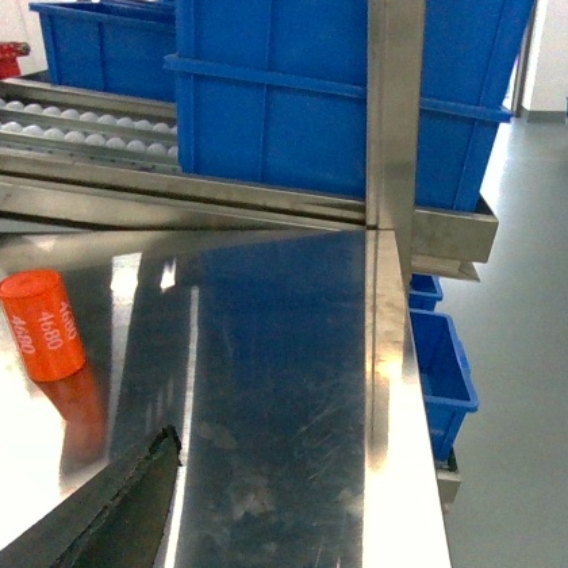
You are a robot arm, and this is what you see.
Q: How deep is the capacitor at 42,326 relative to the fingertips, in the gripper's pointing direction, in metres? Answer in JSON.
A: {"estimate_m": 0.282}
